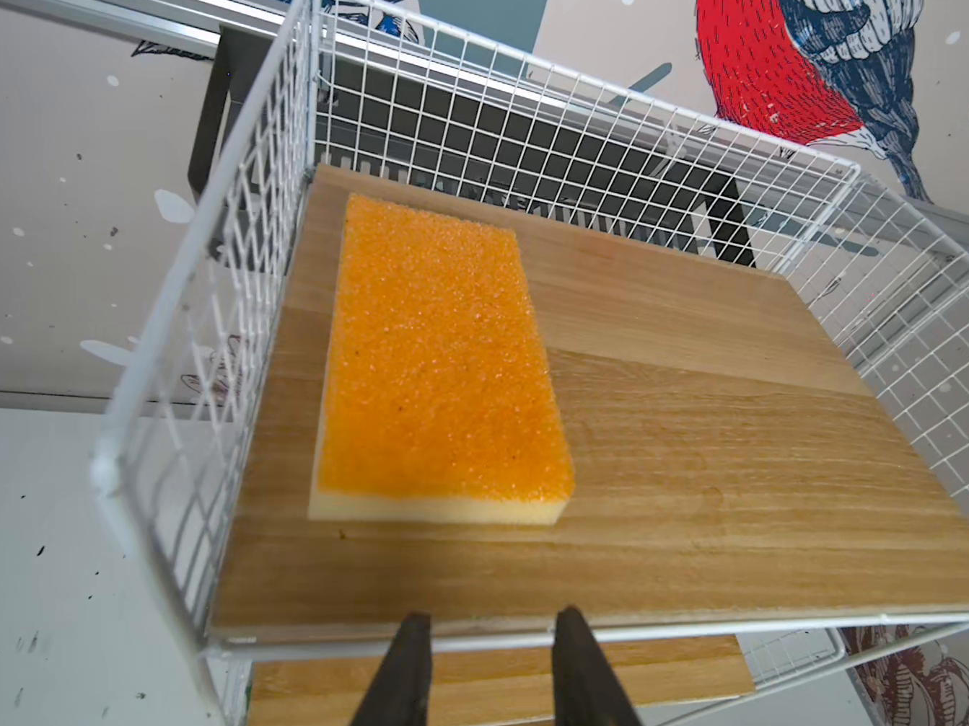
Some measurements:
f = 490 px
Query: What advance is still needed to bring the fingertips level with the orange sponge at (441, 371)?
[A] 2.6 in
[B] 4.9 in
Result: A
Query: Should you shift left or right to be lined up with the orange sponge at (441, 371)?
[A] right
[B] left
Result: B
